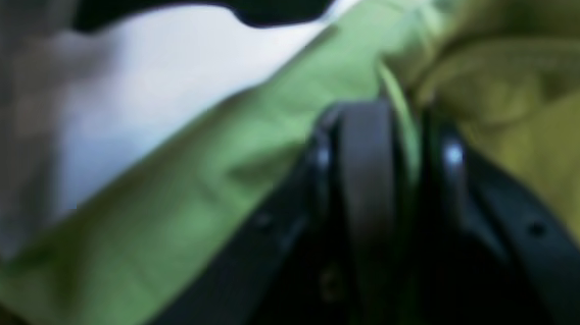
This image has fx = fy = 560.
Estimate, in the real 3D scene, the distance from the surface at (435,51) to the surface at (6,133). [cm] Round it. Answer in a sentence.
The estimated distance from the surface at (6,133) to the surface at (435,51) is 18 cm.
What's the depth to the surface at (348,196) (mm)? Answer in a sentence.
The distance between the lens and the surface at (348,196) is 94 mm.
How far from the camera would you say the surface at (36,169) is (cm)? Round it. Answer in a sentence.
From where the picture was taken, the surface at (36,169) is about 23 cm away.
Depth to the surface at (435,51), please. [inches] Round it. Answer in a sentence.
In this image, the depth of the surface at (435,51) is roughly 4 in.
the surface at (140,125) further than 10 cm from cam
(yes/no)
yes
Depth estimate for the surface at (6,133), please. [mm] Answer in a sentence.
In this image, the depth of the surface at (6,133) is roughly 230 mm.
